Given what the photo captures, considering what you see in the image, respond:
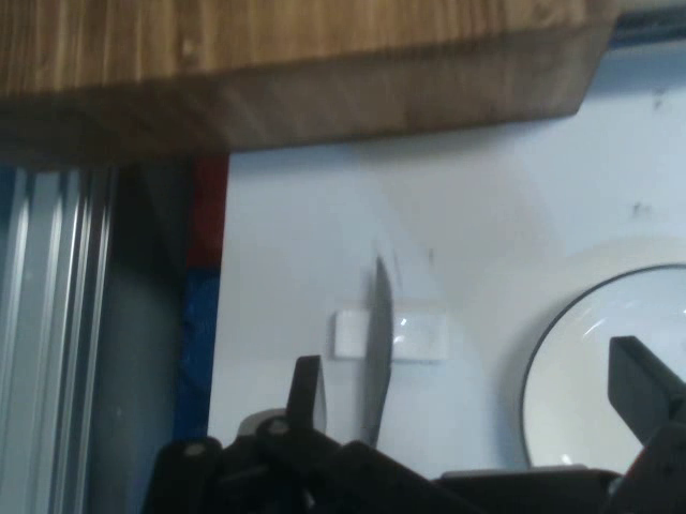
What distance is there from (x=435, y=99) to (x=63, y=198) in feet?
1.01

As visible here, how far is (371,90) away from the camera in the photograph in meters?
0.35

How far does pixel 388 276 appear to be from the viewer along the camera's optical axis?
1.367 feet

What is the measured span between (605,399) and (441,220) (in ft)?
0.48

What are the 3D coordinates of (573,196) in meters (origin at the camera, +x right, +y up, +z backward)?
(0.146, 0.038, -0.414)

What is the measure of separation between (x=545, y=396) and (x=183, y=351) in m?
0.40

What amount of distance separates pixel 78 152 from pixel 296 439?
369 mm

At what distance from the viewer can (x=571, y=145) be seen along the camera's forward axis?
1.369 feet

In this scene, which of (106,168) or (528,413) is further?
(106,168)

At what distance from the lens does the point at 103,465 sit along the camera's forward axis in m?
0.69

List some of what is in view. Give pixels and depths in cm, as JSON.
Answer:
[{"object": "knife", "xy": [378, 353], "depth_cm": 40.9}]

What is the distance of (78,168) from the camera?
1.560 feet

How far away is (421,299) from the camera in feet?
1.39

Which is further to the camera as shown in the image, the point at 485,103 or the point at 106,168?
the point at 106,168

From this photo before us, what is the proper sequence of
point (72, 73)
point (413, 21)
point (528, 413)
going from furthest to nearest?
point (528, 413) → point (72, 73) → point (413, 21)

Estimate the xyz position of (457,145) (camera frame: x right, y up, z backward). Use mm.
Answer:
(75, 74, -431)

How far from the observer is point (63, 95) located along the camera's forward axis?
344 millimetres

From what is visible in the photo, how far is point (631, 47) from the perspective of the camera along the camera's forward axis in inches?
14.75
